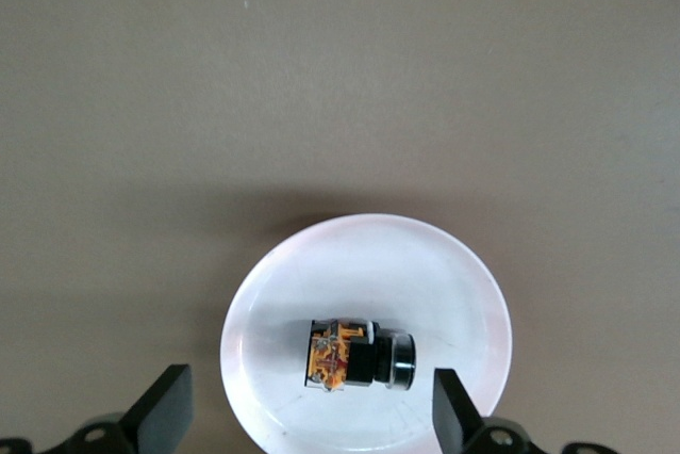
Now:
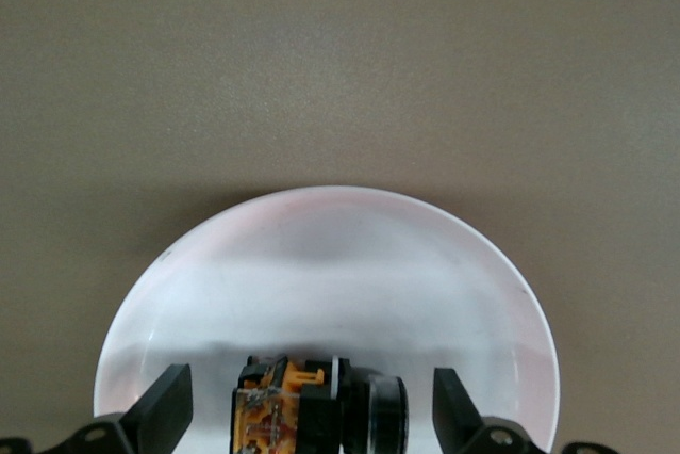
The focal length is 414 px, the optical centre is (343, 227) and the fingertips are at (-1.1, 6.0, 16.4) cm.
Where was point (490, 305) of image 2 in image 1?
[468, 289]
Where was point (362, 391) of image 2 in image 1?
[387, 342]
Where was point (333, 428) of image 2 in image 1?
[370, 363]
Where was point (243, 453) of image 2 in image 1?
[313, 377]
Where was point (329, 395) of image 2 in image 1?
[368, 341]
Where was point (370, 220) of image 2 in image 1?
[394, 233]
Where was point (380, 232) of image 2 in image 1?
[400, 242]
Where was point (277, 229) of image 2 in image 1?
[334, 238]
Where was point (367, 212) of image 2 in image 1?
[393, 229]
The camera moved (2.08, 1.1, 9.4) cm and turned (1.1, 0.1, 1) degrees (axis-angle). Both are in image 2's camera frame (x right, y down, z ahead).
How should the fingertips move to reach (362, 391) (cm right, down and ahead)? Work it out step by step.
Same point in image 1: (387, 342)
Lens distortion: small
Without the rotation = (387, 342) rotated by (-1.1, -0.1, -1) degrees = (389, 350)
Parallax in y = 350 - 391 = -41 px
Pixels from centre = 350 - 227 = 123 px
Depth = (focal length × move down - pixels from centre × move ahead) / parallax = (414 × 1.1 - 123 × 9.4) / (-41) = (455.4 - 1156.2) / (-41) = -700.8 / (-41) = 17.1 cm
Right of the camera = (x - centre x) × depth / focal length = (362 - 343) × 17.1 / 414 = 0.8 cm
Down from the camera = (y - centre y) × depth / focal length = (391 - 227) × 17.1 / 414 = 6.8 cm
From the fingertips = (right, down, depth) - fingertips = (0.8, 6.8, 17.1) - (-1.1, 6.0, 16.4) = (1.9, 0.8, 0.7) cm
If I closed now, would that point be between the fingertips? maybe
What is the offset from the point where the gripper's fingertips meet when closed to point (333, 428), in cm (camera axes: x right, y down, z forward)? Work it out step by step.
Same point in image 1: (370, 363)
Lens distortion: small
Without the rotation = (370, 363) rotated by (-1.1, -0.1, -1) degrees = (372, 371)
Parallax in y = 371 - 428 = -57 px
Pixels from centre = 371 - 227 = 144 px
Depth = (focal length × move down - pixels from centre × move ahead) / parallax = (414 × 1.1 - 144 × 9.4) / (-57) = (455.4 - 1353.6) / (-57) = -898.2 / (-57) = 15.8 cm
Right of the camera = (x - centre x) × depth / focal length = (333 - 343) × 15.8 / 414 = -0.4 cm
Down from the camera = (y - centre y) × depth / focal length = (428 - 227) × 15.8 / 414 = 7.7 cm
From the fingertips = (right, down, depth) - fingertips = (-0.4, 7.7, 15.8) - (-1.1, 6.0, 16.4) = (0.7, 1.7, -0.6) cm
If I closed now, would that point be between the fingertips? maybe
